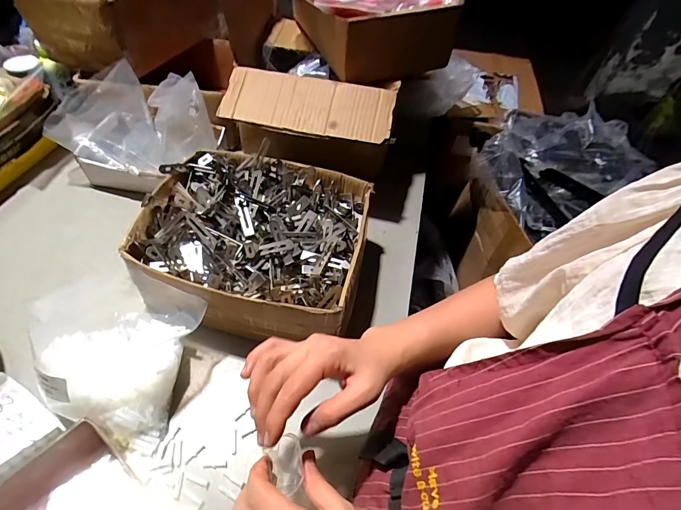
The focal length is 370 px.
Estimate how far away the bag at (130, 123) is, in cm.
69.1
